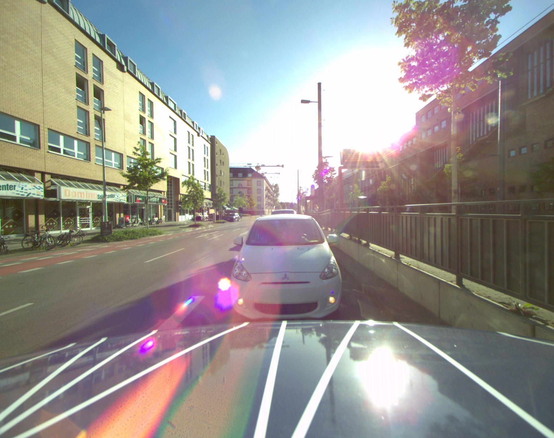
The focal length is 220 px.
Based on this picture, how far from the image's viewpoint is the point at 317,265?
125 inches

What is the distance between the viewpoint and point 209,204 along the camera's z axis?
48090 mm

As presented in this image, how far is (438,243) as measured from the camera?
8.98ft

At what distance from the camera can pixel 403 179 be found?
5040 cm

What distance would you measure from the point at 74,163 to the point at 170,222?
16838 mm

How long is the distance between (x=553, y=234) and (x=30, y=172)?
30.4 metres

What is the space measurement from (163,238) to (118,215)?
1159cm

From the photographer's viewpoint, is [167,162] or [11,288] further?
[167,162]

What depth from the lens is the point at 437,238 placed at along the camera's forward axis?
2.74 m

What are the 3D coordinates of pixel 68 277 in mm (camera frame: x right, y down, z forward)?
(-5936, 1661, 6466)

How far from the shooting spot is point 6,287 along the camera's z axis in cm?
586

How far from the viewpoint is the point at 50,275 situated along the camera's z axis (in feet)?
22.7

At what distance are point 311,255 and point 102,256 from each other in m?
10.3

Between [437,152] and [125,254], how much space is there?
4869 centimetres

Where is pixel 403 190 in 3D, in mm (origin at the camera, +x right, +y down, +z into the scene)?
(27799, -6270, 45805)

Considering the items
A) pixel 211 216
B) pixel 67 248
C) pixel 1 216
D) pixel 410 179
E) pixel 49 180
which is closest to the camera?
pixel 67 248

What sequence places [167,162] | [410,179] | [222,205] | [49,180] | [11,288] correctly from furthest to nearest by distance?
[410,179]
[222,205]
[167,162]
[49,180]
[11,288]

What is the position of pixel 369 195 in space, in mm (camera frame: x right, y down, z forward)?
(30321, -7538, 68599)

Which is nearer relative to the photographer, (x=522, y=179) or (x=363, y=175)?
(x=522, y=179)

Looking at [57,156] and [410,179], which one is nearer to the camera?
[57,156]

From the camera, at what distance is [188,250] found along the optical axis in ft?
33.5

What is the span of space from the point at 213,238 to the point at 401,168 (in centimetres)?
5088

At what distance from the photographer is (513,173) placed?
956 inches
